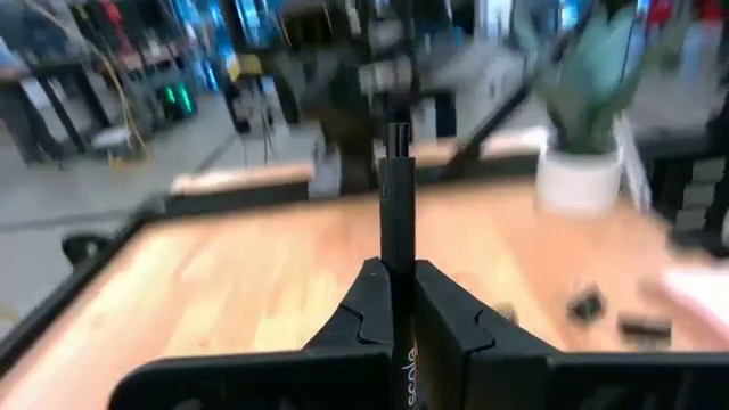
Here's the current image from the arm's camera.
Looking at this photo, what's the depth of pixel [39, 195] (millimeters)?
3072
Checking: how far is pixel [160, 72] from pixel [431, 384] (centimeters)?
513.4
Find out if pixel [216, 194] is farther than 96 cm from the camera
nope
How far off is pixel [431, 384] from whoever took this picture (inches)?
3.2
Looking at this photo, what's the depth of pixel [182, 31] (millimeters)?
4421
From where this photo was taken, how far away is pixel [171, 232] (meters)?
0.575
